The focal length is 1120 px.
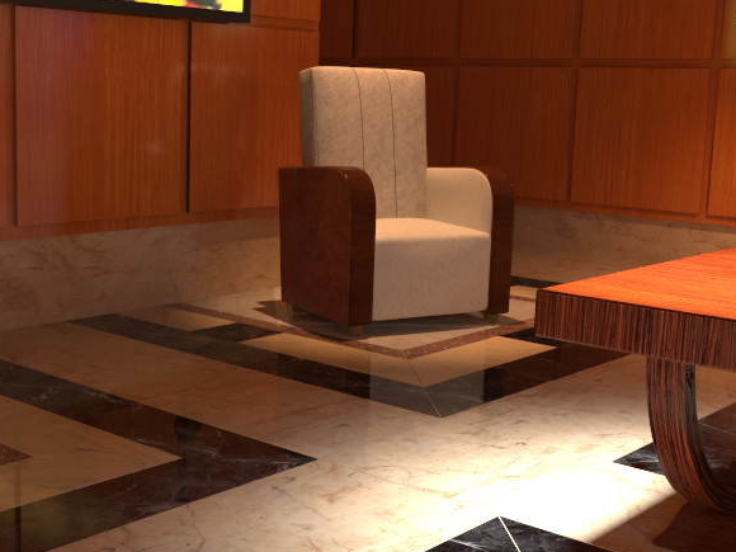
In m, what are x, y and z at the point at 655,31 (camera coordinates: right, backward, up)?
(1.52, -6.02, 1.30)

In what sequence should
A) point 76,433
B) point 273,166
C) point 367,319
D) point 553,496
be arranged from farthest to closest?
point 273,166 → point 367,319 → point 76,433 → point 553,496

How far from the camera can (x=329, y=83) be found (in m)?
4.35

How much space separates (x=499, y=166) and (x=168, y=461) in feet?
14.5

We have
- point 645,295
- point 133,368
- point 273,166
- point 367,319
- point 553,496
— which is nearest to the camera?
point 645,295

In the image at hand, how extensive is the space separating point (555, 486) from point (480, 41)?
14.9 feet

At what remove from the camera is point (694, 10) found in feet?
19.3

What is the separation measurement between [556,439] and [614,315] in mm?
1083

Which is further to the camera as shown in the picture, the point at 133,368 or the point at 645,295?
the point at 133,368

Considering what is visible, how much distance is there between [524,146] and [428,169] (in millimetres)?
2109

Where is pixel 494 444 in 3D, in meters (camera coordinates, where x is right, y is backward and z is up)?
(0.32, -2.85, -0.42)

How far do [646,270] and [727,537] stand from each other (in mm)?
547

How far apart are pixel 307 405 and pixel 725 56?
3.64m

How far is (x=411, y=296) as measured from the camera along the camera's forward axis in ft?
13.5

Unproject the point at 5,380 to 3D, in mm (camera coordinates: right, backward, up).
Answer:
(-1065, -3264, -306)

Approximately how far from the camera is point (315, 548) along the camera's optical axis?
2.15 metres

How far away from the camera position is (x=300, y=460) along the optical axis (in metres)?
2.67

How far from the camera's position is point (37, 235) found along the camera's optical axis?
395 centimetres

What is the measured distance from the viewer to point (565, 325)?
1.96m

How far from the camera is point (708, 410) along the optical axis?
3257mm

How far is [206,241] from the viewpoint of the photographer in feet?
15.2

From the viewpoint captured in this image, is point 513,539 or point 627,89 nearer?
point 513,539

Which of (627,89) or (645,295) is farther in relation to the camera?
(627,89)
